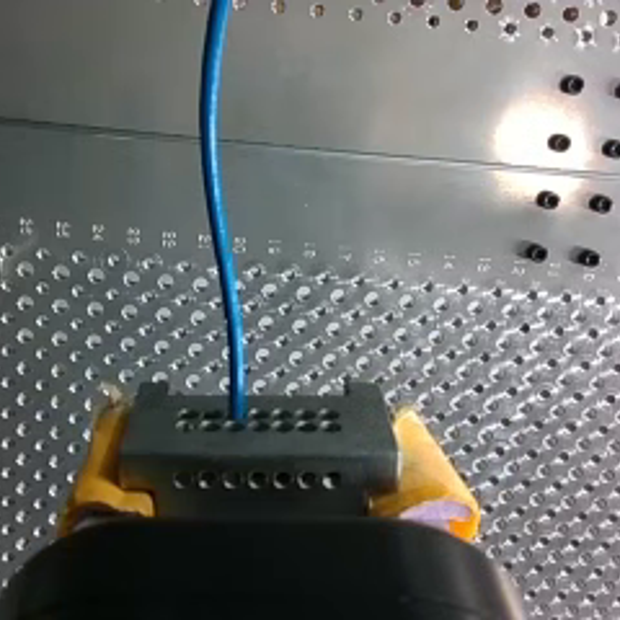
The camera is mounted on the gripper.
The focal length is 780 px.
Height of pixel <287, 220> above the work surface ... 0.0 centimetres.
